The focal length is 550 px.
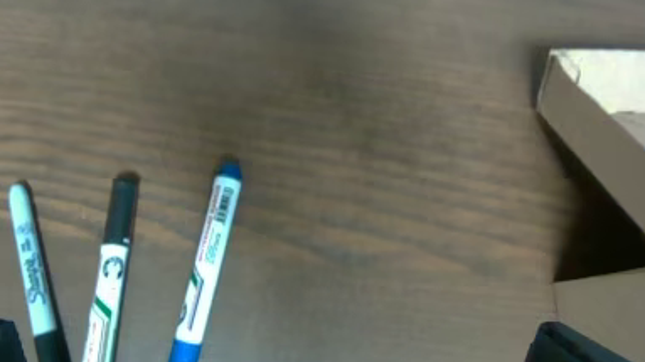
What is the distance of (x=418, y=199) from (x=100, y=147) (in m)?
0.197

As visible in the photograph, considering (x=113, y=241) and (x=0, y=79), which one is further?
(x=0, y=79)

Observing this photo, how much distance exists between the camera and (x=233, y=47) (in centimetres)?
35.0

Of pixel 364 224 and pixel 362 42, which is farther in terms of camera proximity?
pixel 362 42

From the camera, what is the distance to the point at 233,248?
31.8cm

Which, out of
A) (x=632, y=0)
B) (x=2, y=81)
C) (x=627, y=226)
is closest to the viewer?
(x=2, y=81)

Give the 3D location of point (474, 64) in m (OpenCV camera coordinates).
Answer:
(0.099, -0.077, 0.370)

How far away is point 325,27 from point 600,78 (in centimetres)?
17.1

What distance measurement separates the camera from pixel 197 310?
0.964 ft

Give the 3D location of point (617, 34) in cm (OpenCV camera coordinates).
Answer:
(20.1, -10.1, 39.0)

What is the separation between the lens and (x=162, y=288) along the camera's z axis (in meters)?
0.307

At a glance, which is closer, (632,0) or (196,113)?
(196,113)

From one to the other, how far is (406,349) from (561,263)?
4.28 inches

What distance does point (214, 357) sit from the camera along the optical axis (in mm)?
302

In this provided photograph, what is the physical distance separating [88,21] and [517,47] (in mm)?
286

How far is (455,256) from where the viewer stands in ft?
1.101

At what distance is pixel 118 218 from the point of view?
30.0 centimetres

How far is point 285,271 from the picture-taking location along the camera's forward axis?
1.047 feet

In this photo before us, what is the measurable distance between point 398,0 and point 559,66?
4.44 inches

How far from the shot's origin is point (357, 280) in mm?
324

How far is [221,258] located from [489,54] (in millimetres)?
221

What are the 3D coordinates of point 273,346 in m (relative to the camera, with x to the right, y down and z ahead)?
(-0.028, 0.092, 0.308)

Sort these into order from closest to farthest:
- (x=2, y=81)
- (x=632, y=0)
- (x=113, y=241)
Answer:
(x=113, y=241), (x=2, y=81), (x=632, y=0)
